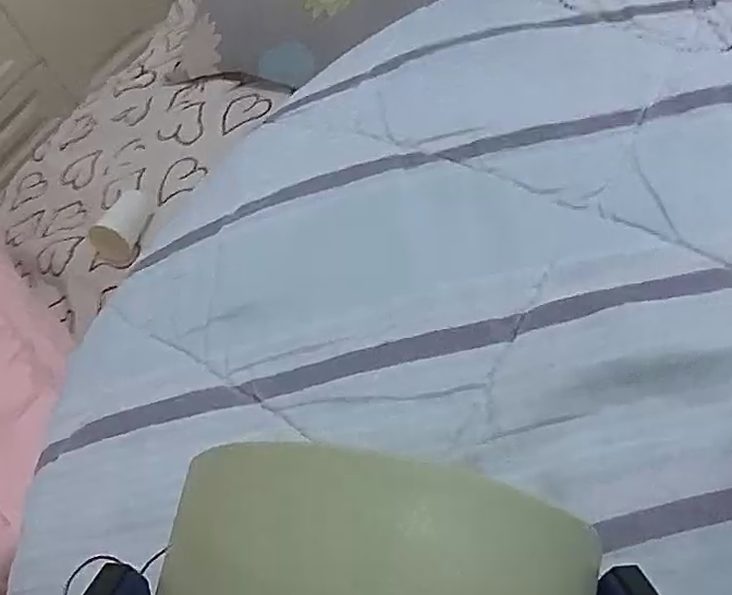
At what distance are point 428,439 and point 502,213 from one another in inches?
2.81

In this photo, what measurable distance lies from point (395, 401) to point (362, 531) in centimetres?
7.6

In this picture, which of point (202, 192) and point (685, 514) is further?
point (202, 192)

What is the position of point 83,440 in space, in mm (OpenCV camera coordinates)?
(-87, 42, 190)

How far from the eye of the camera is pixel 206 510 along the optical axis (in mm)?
102

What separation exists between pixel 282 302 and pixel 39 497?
0.098 metres

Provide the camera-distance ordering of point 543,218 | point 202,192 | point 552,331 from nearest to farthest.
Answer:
point 552,331 → point 543,218 → point 202,192

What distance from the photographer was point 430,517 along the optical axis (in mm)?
92

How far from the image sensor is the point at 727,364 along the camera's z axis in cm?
14.5

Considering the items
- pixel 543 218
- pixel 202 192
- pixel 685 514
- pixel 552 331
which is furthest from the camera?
pixel 202 192

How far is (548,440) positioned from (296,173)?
12.6cm

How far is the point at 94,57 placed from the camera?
1.560 meters

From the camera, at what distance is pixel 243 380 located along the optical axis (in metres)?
0.183

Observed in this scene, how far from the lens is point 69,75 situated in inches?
60.33

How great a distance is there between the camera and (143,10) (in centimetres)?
160.3

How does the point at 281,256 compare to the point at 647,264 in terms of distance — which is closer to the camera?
the point at 647,264

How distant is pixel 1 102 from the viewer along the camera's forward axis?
1.427 m

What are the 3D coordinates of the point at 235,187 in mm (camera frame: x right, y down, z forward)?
(-46, -39, 233)

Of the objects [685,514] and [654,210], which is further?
[654,210]

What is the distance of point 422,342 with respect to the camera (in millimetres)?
173

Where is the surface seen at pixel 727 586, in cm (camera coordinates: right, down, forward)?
(7.7, 5.8, 11.8)

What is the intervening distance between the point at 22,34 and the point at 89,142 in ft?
1.868

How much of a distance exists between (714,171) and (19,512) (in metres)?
0.514
